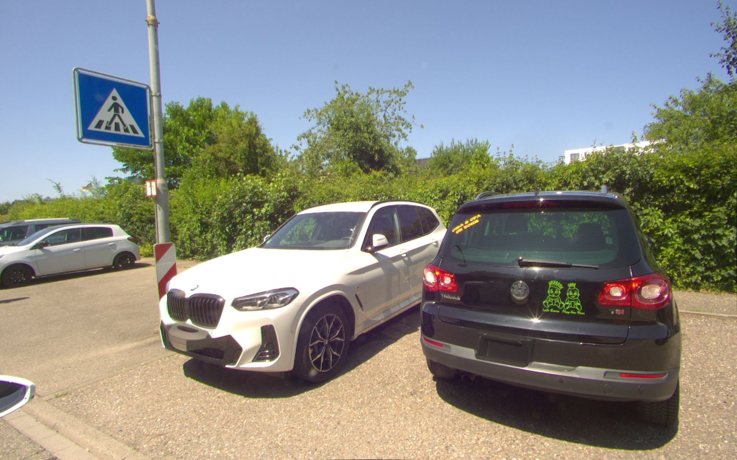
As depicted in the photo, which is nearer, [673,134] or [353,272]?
[353,272]

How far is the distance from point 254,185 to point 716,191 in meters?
10.7

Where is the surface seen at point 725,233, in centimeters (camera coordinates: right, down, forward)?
(560, -6, 592)

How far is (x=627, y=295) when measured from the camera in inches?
86.9

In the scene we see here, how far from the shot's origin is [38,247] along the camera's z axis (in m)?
9.94

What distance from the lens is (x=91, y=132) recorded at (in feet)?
14.4

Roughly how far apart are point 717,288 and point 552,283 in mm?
5928

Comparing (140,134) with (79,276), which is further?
(79,276)

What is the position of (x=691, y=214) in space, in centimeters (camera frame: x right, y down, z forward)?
(529, -36, 619)

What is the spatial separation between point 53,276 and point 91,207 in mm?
8266

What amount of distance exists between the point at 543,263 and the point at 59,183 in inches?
1081

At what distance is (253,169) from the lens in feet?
56.5

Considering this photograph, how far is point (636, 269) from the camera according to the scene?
2.27 m

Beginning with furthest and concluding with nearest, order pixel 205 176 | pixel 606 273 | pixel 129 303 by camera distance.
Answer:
pixel 205 176 > pixel 129 303 > pixel 606 273

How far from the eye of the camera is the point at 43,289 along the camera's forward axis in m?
8.81

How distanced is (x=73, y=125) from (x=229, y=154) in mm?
12587

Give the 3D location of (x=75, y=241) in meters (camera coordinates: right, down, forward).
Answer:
(-8.22, 0.12, 10.55)

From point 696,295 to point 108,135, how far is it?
9061mm

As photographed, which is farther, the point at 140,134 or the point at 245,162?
the point at 245,162

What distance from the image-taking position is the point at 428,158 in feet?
94.7

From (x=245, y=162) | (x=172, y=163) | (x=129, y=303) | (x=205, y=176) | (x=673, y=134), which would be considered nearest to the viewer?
(x=129, y=303)

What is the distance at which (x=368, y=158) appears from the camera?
51.8ft

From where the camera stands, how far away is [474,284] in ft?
8.41
